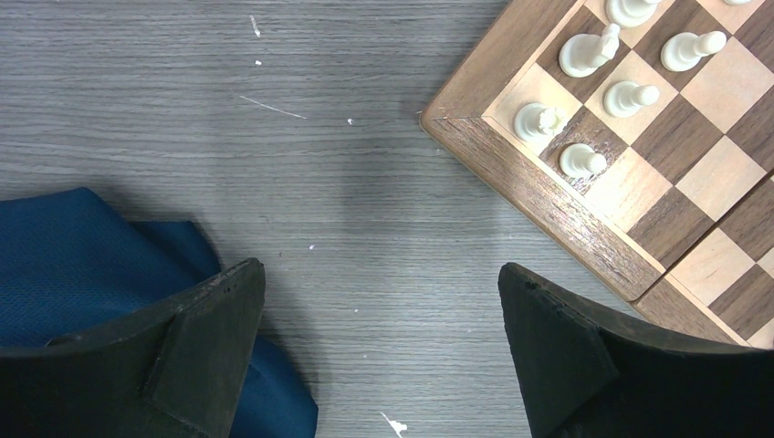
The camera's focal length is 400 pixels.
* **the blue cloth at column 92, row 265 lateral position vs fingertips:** 13.3 centimeters to the left.
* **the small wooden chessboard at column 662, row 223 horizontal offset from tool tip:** 13.6 centimeters to the right.
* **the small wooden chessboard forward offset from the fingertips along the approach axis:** 3.9 centimeters.
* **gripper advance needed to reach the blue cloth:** 1.8 centimeters.
